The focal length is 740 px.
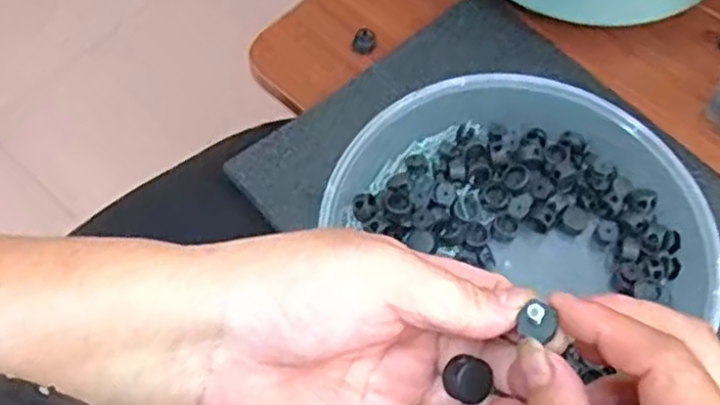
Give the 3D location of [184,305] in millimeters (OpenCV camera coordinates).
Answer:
(-55, 32, 231)

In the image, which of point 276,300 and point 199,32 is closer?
point 276,300

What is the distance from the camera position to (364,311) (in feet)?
0.76

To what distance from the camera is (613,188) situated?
0.48 m

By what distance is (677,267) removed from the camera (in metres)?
0.46

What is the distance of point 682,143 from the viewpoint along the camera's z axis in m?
0.54

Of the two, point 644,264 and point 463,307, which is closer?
point 463,307

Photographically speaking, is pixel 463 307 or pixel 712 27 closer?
pixel 463 307

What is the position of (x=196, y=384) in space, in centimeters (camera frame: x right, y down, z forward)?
(-5.1, 5.7, 23.2)

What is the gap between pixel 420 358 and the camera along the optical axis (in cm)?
27.6

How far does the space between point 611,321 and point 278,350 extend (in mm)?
107

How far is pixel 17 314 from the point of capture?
22.2 cm

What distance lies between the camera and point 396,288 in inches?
9.32

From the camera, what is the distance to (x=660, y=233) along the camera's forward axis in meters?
0.46

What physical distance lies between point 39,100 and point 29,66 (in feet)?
0.22

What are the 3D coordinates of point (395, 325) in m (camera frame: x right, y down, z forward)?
(0.012, 0.040, 0.241)

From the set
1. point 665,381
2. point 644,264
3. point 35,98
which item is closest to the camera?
point 665,381

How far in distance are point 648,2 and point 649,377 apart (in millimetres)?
431

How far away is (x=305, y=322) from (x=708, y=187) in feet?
1.25

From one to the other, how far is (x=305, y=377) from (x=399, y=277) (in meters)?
0.05

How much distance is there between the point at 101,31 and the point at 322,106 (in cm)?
83.4

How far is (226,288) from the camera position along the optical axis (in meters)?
0.23

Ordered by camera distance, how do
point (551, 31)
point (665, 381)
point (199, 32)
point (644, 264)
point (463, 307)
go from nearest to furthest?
1. point (665, 381)
2. point (463, 307)
3. point (644, 264)
4. point (551, 31)
5. point (199, 32)
